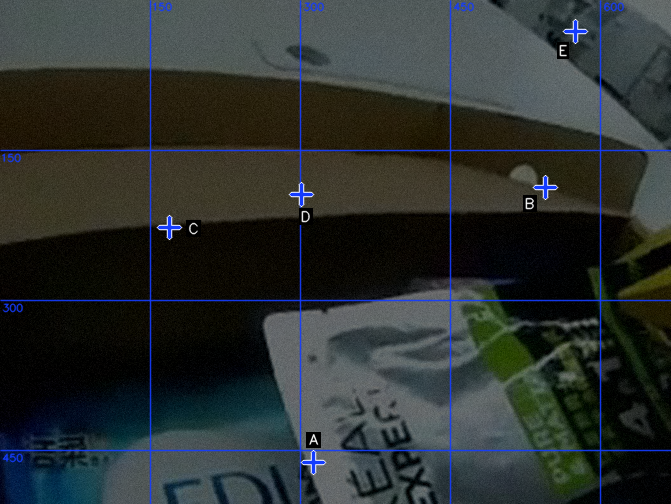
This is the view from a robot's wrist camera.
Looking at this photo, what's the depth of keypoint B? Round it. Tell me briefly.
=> Maybe 29 cm.
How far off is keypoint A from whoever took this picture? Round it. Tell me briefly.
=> I'd estimate 12 cm.
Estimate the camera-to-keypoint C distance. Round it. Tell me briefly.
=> That's 12 cm.
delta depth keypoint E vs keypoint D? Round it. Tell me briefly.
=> It's 395 cm deeper.
